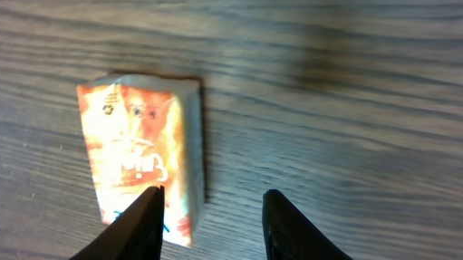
How far are the fingers' ends from the snack bag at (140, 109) in mm? Tell me briefly.

Approximately 52 millimeters.

